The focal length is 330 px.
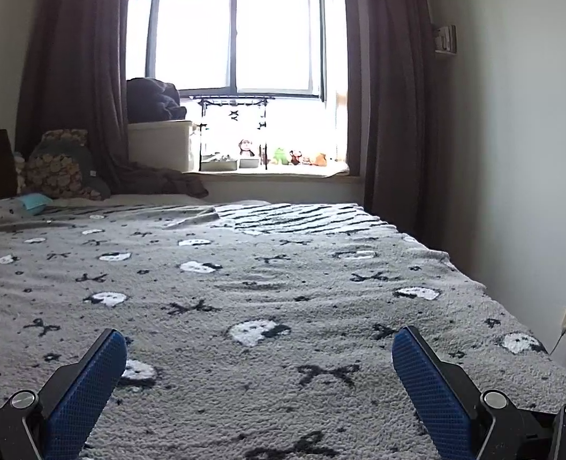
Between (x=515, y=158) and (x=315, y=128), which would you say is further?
(x=315, y=128)

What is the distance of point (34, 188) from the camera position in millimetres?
1493

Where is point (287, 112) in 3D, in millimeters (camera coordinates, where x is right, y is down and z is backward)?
(44, -924, -2493)

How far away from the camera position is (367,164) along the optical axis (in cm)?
183.5

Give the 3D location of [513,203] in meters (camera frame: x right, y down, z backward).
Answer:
(1.071, -0.128, -1.250)

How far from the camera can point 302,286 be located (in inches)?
26.17

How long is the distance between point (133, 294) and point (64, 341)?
19.2 cm

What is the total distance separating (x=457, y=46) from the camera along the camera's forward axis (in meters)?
1.516

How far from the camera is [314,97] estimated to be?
8.079ft

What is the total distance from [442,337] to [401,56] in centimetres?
168.5

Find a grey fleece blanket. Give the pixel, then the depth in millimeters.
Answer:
(257, 326), 508 millimeters

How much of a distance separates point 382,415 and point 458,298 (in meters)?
0.369

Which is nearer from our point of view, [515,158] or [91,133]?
[515,158]

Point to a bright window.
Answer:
(238, 44)

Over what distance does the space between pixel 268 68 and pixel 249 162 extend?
2.873 feet

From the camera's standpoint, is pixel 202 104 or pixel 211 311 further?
pixel 202 104

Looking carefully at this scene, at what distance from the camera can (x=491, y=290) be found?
54.64 inches

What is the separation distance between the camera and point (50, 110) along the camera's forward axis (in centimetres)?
154.6

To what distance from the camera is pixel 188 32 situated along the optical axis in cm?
225.5

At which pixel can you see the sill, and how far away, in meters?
(284, 174), 1.871 meters
